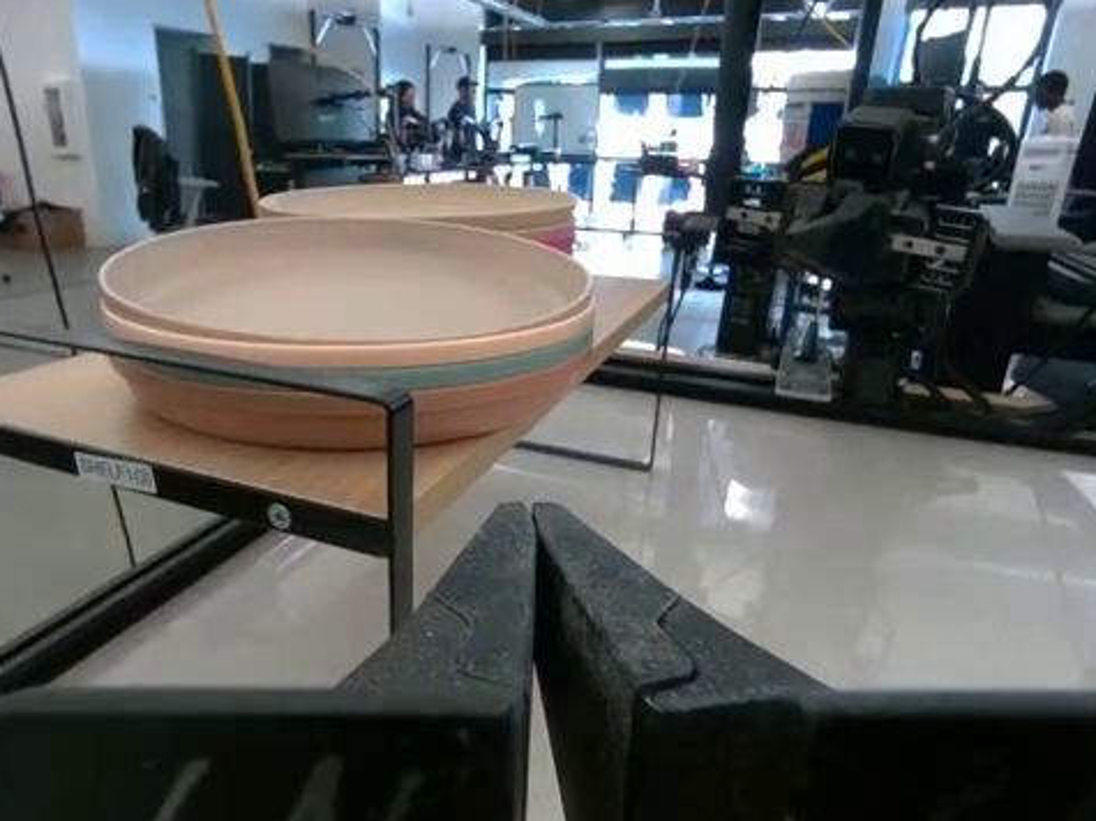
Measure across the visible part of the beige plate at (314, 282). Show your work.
Real size ≈ 17.8 cm
Edges: (100, 282), (589, 282)
Size in pixels = 589 - 100 = 489 px
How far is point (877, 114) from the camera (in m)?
0.549
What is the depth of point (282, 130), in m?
3.909
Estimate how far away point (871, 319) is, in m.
0.669
